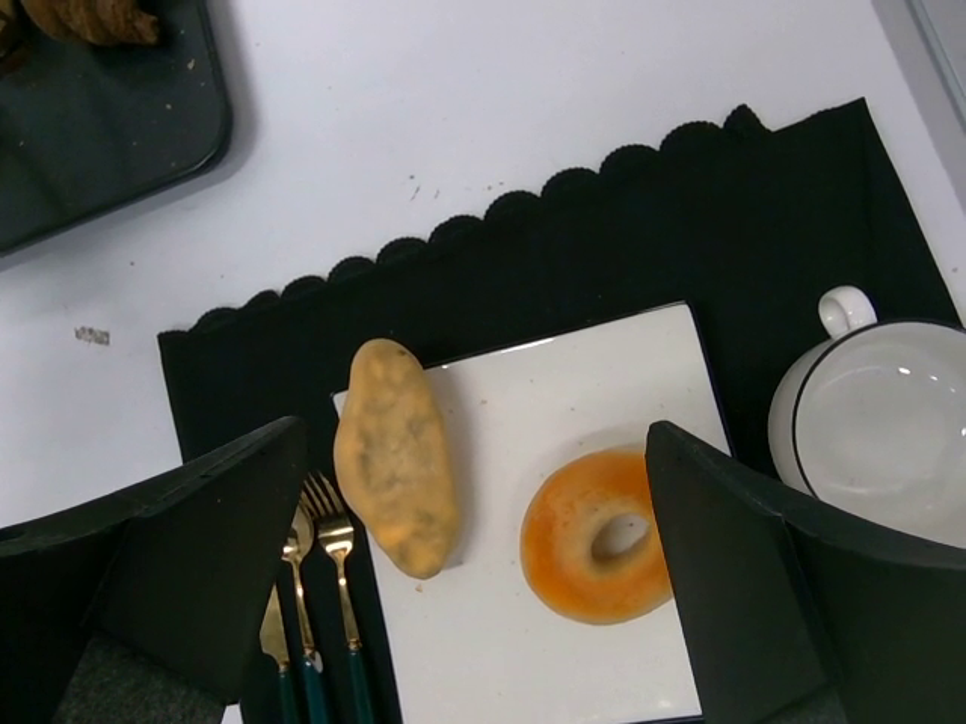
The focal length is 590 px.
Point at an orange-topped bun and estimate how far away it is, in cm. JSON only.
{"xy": [589, 587], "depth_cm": 29.2}
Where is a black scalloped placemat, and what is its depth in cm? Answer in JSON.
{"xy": [743, 219], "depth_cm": 33.4}
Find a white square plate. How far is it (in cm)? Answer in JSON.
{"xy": [485, 655], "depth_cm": 32.9}
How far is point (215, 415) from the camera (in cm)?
38.7
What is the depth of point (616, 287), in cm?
34.4
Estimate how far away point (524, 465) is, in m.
0.338
